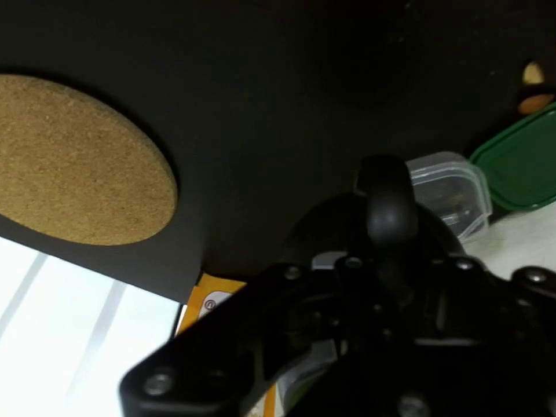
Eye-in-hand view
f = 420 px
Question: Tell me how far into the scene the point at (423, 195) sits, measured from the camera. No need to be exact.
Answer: Approximately 13 inches

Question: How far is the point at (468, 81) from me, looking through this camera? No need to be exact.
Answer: Approximately 10 inches

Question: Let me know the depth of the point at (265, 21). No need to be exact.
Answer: Approximately 10 inches

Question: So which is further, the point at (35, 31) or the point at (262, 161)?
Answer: The point at (262, 161)

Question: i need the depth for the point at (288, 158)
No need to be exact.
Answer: Approximately 13 inches

